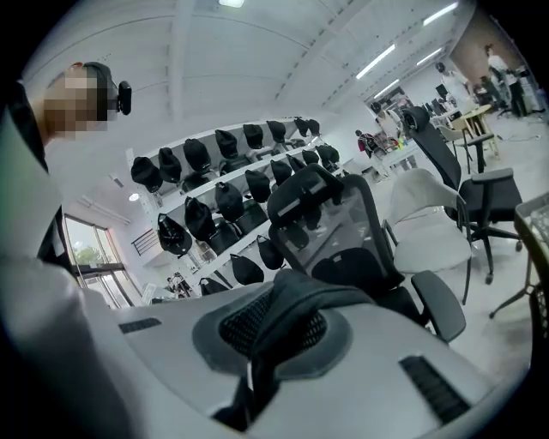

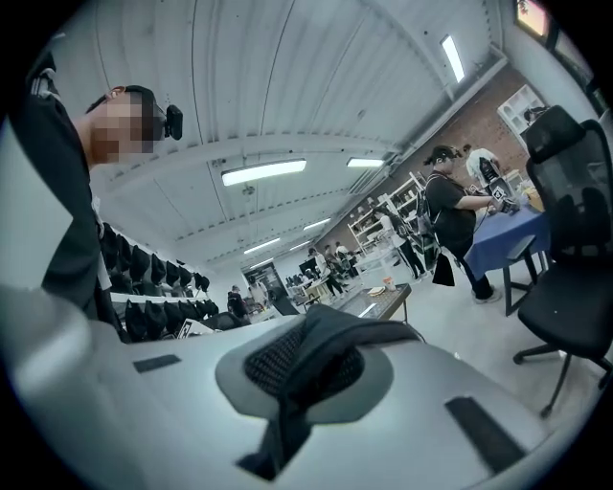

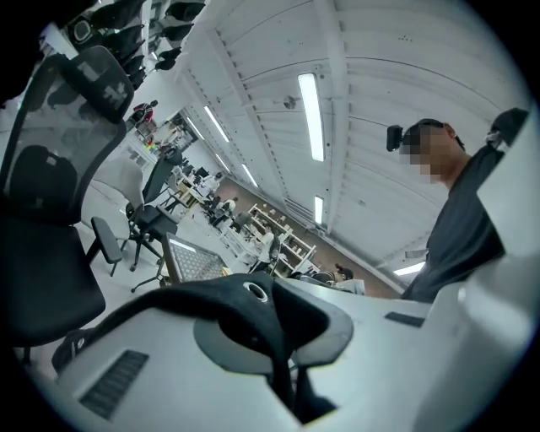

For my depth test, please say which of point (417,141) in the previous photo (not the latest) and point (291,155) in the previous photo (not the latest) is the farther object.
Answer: point (417,141) in the previous photo (not the latest)
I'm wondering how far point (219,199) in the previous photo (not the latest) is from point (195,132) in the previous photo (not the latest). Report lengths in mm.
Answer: roughly 1352 mm
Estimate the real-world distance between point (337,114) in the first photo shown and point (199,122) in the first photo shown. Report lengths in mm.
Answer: roughly 4636 mm
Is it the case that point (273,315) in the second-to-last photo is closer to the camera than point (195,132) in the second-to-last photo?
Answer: nope
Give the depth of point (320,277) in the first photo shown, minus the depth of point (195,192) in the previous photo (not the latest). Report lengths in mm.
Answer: -1279 mm
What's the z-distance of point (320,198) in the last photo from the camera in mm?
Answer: roughly 2685 mm
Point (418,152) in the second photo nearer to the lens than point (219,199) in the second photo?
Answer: nope
